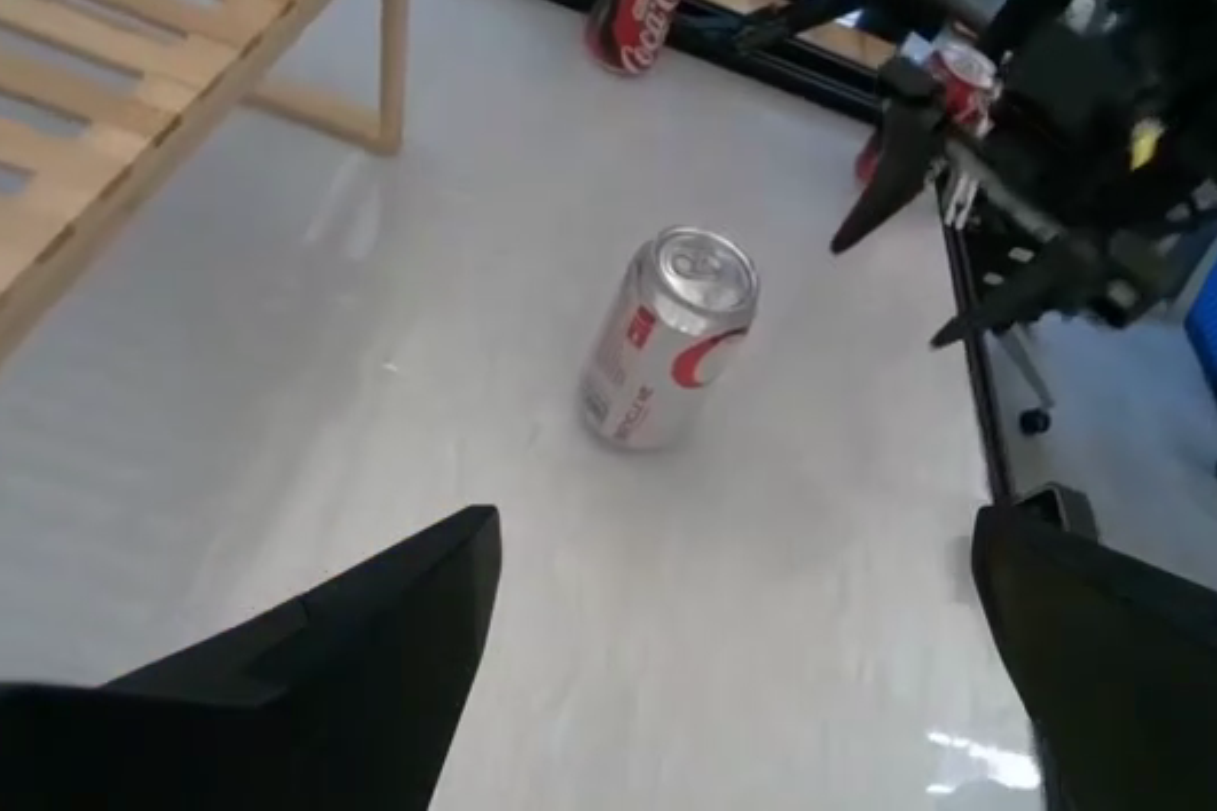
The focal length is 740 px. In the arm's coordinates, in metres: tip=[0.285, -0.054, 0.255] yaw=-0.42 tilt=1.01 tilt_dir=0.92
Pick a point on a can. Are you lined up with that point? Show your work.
Can: at (670, 337)
Where the gripper would land if lowered vertically: (471, 792)
Error right in the picture: about 0.048 m
Error up in the picture: about 0.177 m
Picture right, in the arm's axes = (cos(yaw), sin(yaw)) = (cos(-0.42), sin(-0.42)) = (0.913, -0.408)
Picture up, in the arm's axes = (-sin(yaw), cos(yaw)) = (0.408, 0.913)
Move = error right * picture right + error up * picture up = 0.048 * (0.913, -0.408) + 0.177 * (0.408, 0.913) = (0.116, 0.142) m
Goal = tip + move = (0.285, -0.054) + (0.116, 0.142) = (0.401, 0.088) m
Length of the move = sqrt(0.116^2 + 0.142^2) = 0.183 m
Lined up (within 0.02 m)? 0.183 >= 0.02, so no
